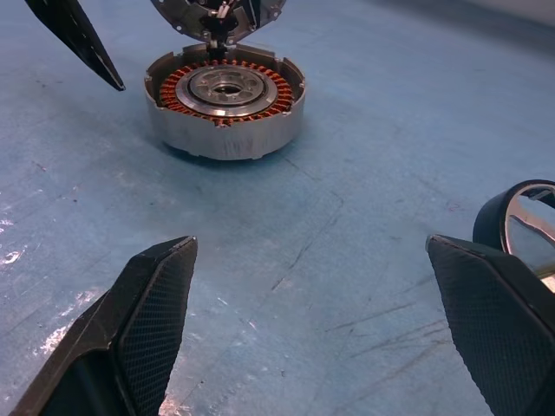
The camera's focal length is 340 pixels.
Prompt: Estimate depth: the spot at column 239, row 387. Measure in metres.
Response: 0.128 metres.

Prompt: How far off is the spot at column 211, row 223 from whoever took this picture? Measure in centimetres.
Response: 17.6 centimetres.

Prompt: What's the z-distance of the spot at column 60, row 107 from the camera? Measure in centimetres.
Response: 22.5 centimetres.

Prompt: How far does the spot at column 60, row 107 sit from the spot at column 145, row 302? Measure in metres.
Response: 0.216 metres.

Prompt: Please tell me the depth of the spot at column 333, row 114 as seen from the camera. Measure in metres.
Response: 0.257 metres.

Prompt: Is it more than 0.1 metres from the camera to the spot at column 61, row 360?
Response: No.

